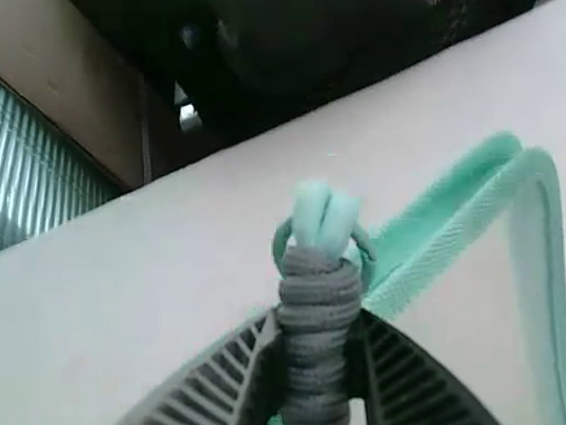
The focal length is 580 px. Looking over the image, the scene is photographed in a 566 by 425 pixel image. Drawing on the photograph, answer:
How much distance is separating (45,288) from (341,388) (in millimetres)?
490

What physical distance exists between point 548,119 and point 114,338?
1.216 feet

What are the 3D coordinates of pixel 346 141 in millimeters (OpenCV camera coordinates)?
(53, -59, 485)

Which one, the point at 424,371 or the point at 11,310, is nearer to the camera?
the point at 424,371

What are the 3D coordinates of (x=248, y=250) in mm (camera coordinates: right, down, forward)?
(-28, 30, 466)

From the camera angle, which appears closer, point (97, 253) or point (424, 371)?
point (424, 371)

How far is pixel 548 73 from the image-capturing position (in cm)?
43.0

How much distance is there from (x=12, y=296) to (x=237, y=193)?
9.53 inches

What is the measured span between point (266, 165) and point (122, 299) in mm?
165

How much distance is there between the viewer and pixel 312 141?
0.502m

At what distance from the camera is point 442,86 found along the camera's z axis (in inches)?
18.58

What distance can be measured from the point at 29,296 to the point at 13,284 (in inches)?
1.26

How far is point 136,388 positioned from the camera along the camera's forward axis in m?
0.440

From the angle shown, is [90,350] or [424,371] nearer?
[424,371]

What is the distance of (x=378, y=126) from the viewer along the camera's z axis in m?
0.478

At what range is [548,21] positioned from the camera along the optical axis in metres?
0.459

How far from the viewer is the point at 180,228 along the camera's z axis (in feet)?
1.696

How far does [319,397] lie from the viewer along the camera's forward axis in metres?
0.119

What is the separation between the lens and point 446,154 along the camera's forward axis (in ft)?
1.410

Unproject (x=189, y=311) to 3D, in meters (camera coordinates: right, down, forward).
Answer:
(-0.072, 0.077, 0.458)

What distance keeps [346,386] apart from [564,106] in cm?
36.0
